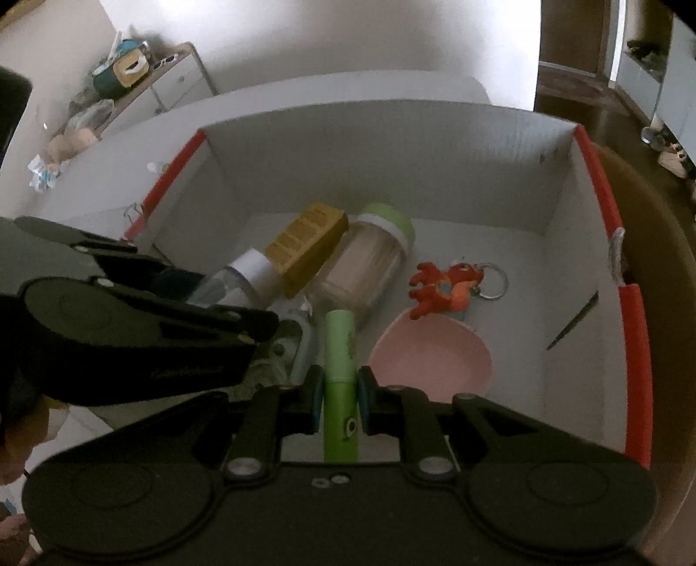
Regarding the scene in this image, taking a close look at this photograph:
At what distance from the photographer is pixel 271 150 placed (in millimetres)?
224

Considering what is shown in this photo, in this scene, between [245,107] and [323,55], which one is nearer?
[245,107]

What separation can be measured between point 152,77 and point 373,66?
0.77 meters

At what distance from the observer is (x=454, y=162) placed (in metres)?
0.20

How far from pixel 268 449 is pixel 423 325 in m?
0.14

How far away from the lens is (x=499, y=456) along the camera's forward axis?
0.06 metres

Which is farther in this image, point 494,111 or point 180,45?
point 180,45

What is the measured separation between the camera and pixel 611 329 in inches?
3.73

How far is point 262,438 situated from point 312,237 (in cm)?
17.2

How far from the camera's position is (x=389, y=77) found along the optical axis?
38.9cm

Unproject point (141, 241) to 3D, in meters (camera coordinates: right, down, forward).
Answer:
(-0.125, -0.037, 0.178)

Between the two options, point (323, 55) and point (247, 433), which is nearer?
point (247, 433)

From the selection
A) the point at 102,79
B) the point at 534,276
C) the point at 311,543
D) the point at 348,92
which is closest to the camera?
the point at 311,543

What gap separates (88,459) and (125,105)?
3.589 feet

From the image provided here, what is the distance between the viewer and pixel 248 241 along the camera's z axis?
0.909ft

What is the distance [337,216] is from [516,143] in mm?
134

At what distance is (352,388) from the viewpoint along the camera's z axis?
0.12 meters

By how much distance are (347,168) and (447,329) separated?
0.13 m

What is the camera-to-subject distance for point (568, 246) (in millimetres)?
159

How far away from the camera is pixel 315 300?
20.7cm

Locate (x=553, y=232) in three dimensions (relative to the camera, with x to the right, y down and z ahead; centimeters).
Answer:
(15.1, -4.7, 19.0)

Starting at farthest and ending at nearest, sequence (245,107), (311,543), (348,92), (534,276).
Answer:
(245,107) > (348,92) > (534,276) > (311,543)

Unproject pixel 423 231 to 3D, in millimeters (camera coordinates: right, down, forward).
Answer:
(65, -52, 241)
